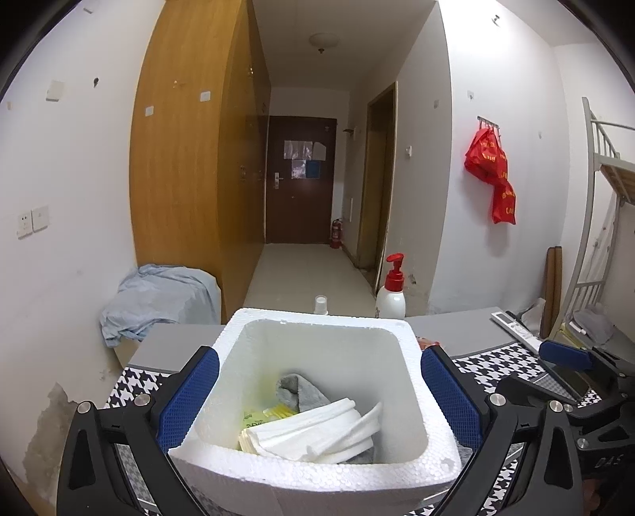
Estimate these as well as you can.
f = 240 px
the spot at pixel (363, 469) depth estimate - 4 in.
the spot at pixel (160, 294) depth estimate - 41 in.
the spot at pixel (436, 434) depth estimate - 5 in.
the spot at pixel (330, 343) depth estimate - 9 in.
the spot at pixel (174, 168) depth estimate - 42 in.
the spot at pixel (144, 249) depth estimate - 48 in.
